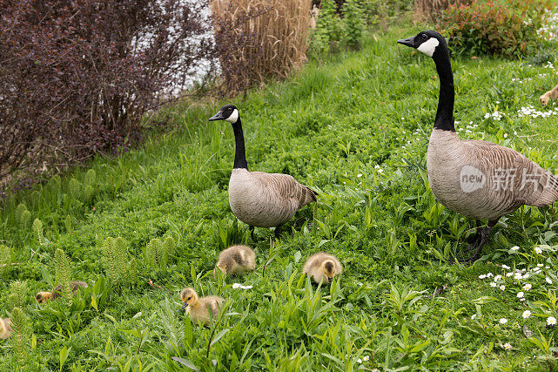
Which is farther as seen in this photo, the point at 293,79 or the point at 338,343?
the point at 293,79

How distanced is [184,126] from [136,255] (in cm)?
351

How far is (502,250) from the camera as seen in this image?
13.2 feet

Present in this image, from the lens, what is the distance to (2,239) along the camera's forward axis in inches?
224

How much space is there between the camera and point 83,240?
5.37 m

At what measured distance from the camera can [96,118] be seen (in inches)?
289

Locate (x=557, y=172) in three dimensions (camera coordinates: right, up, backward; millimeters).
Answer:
(2766, 138, -4722)

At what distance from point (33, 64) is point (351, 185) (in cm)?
405

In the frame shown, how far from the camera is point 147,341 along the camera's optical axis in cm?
342

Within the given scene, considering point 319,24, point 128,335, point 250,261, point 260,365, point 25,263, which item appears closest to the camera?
point 260,365

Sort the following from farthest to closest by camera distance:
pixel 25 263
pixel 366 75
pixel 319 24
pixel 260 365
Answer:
1. pixel 319 24
2. pixel 366 75
3. pixel 25 263
4. pixel 260 365

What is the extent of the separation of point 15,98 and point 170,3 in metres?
2.89

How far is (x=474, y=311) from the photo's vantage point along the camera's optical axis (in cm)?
356

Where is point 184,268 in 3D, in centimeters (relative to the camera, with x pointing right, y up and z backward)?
(-87, -76, -456)

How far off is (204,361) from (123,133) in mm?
5299

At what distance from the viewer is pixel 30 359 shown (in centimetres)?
357

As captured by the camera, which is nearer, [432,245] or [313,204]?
[432,245]

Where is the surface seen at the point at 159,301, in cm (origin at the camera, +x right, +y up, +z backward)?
(-98, -95, -410)

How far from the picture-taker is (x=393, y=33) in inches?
408

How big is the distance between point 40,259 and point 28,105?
1975mm

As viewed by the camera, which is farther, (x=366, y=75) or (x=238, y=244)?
(x=366, y=75)

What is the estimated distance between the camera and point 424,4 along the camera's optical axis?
35.0 ft

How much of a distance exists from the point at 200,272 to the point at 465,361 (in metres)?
2.32
